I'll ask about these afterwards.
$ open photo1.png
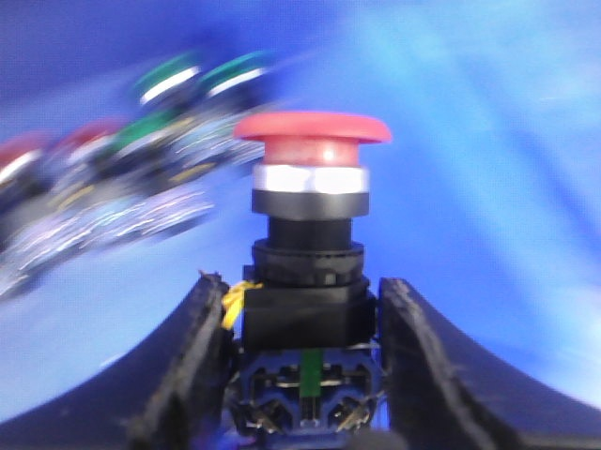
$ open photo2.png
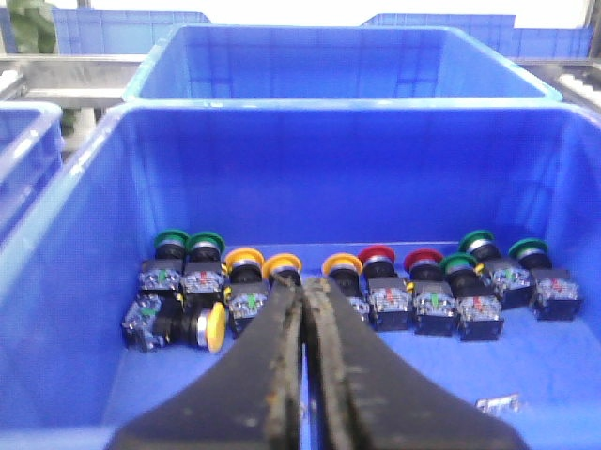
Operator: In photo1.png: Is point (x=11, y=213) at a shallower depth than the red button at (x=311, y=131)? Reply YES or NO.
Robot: NO.
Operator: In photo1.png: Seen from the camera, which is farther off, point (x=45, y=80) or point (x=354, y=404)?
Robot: Point (x=45, y=80).
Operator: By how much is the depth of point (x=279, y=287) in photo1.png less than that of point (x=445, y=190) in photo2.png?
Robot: 0.364 m.
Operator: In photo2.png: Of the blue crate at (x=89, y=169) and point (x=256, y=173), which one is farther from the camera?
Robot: Point (x=256, y=173).
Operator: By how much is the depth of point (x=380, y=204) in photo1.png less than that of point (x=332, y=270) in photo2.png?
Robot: 0.166 m.
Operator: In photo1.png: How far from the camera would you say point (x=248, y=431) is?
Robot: About 0.107 m.
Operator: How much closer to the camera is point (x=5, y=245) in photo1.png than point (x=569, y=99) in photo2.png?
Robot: 0.734 m.
